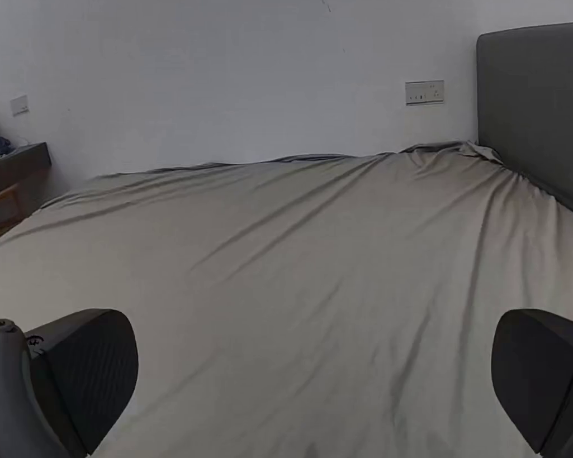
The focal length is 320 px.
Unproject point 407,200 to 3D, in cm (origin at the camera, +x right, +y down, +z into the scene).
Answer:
(35.1, -7.6, 88.2)

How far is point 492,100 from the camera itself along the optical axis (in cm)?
99.9

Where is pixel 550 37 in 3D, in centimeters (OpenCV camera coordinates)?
(74.1, -49.9, 56.0)

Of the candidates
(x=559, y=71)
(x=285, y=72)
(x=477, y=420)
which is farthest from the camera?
(x=285, y=72)

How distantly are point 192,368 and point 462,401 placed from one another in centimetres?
39.1

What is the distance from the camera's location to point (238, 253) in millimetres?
756

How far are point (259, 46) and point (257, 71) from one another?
10.7 centimetres

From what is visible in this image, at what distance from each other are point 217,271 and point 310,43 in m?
0.970

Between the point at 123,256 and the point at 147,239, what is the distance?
93 millimetres

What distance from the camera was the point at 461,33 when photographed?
40.04 inches

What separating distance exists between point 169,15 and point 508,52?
1.378 metres

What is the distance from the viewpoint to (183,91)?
1.268 meters

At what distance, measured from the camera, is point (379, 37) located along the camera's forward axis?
1.081 meters

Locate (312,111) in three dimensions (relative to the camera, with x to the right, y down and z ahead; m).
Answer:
(0.105, -0.491, 1.266)

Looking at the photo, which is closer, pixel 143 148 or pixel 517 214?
pixel 517 214

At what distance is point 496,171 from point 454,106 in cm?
40.8

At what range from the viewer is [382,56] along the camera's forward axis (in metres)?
1.119

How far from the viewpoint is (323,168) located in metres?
1.224

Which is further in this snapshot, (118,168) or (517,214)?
(118,168)

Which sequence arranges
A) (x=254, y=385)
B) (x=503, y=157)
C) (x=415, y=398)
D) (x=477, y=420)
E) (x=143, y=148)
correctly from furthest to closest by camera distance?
1. (x=143, y=148)
2. (x=503, y=157)
3. (x=254, y=385)
4. (x=415, y=398)
5. (x=477, y=420)

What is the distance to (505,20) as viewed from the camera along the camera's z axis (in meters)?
0.947

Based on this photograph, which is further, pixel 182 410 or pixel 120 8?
pixel 120 8

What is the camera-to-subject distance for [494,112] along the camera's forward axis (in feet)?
3.303
